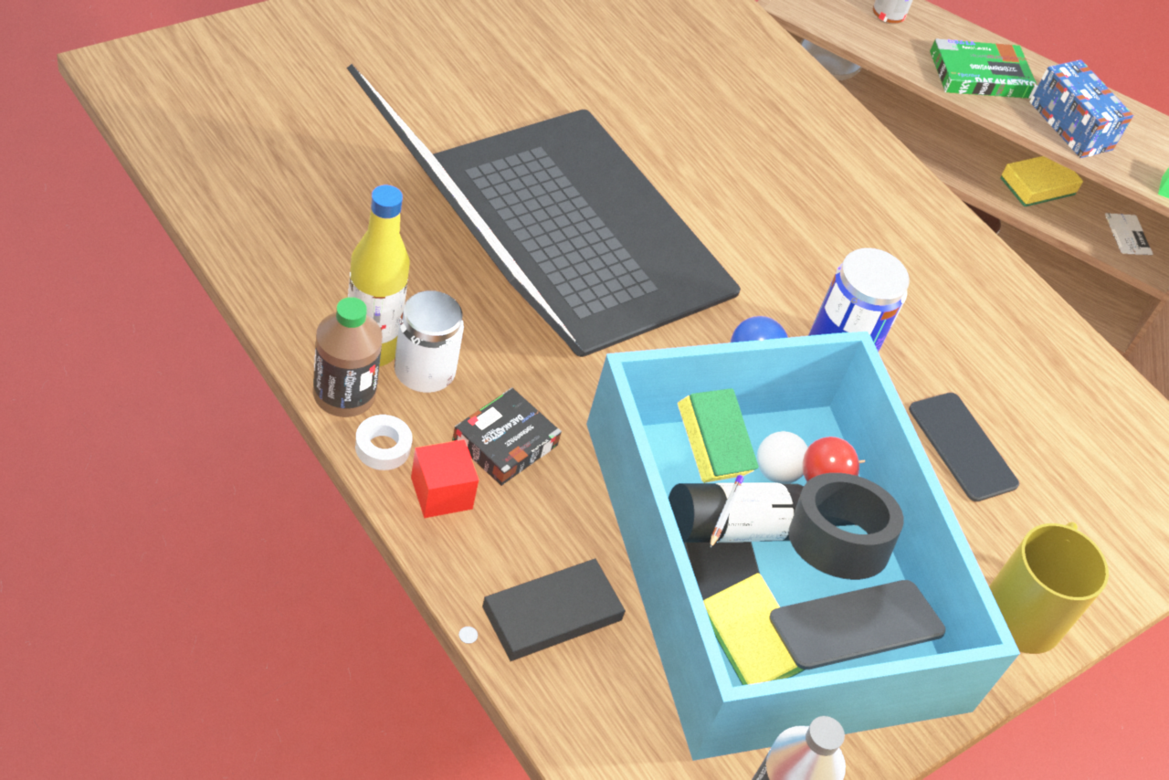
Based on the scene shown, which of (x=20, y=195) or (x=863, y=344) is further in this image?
(x=20, y=195)

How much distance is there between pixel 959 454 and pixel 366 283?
0.690 meters

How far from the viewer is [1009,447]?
1745mm

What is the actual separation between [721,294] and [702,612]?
522 millimetres

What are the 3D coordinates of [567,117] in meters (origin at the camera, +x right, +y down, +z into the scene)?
(-0.022, -0.350, 1.952)

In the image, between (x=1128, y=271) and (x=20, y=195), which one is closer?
(x=1128, y=271)

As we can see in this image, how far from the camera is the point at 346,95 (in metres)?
1.922

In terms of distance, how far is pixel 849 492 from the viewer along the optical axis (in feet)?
5.044

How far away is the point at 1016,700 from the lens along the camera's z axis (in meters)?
1.533

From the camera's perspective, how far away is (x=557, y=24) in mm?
2087

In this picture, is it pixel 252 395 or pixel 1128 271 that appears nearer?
pixel 1128 271

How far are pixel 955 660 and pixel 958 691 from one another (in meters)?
0.070

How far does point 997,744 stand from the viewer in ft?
7.941

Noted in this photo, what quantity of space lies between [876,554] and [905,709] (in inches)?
5.91

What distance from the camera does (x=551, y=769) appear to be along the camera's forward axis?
4.587ft

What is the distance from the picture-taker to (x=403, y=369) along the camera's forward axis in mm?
1625

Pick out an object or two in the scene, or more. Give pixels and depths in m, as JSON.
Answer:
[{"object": "box", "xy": [552, 609], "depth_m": 1.480}, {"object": "coin", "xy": [468, 635], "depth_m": 1.468}]

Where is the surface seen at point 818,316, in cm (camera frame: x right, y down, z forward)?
(26.9, -8.4, 174.0)
